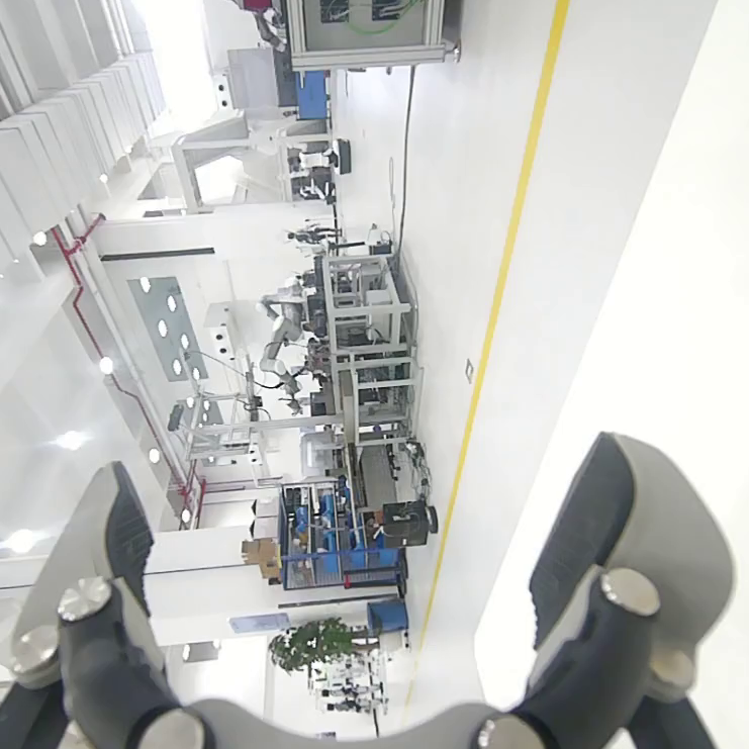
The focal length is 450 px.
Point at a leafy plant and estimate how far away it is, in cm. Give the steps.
Location: (313, 643)
Endpoints: (271, 657), (351, 630)
Span in the image = √((351 - 271)² + (657 - 630)²) = 84 px
True span ≈ 111.0 cm
Depth = focal length × true span / span in the image = 450 × 111.0 / 84 = 594.6 cm
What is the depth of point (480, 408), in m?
2.735
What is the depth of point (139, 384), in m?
7.396
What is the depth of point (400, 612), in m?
5.556
